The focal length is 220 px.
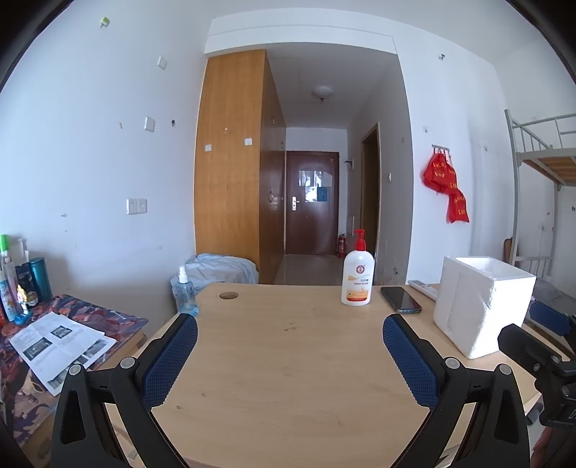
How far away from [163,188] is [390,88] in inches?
90.65

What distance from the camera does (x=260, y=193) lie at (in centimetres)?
180.9

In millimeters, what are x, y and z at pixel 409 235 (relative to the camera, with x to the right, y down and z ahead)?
(1007, -129, 1666)

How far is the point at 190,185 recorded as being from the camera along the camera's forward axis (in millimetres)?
1685

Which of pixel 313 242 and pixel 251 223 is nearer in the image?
pixel 251 223

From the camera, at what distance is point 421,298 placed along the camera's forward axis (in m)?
0.570

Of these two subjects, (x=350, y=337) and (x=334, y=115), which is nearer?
(x=350, y=337)

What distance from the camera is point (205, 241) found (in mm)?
1848

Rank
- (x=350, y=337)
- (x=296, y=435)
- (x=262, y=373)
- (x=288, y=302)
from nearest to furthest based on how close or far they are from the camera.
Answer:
(x=296, y=435)
(x=262, y=373)
(x=350, y=337)
(x=288, y=302)

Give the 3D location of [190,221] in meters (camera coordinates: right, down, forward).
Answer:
(-0.841, -0.251, 1.751)

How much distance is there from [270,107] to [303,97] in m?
0.974

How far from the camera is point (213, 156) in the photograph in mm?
1690

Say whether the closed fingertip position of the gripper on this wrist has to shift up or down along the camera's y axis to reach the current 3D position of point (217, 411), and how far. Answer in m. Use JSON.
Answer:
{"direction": "down", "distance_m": 0.180}

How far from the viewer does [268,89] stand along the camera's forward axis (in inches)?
71.32

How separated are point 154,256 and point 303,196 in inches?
130.72

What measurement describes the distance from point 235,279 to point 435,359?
4.930 ft

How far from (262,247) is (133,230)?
3.832 feet

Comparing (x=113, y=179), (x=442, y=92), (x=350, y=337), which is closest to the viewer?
(x=350, y=337)

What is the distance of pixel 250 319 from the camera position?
49.5 cm

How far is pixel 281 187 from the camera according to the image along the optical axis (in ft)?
11.368

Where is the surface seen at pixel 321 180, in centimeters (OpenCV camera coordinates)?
(61.3, -135.9, 409.9)

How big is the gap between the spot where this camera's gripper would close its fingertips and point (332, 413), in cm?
21.4

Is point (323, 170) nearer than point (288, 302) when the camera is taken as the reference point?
No

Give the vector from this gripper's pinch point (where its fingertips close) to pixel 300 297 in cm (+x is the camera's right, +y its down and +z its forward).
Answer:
(3.2, 9.7, 48.9)

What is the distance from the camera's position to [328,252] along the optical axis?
14.338ft

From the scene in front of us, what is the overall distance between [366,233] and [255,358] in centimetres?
298.6

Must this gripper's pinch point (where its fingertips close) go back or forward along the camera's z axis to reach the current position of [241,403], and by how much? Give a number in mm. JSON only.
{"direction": "forward", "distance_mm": 118}
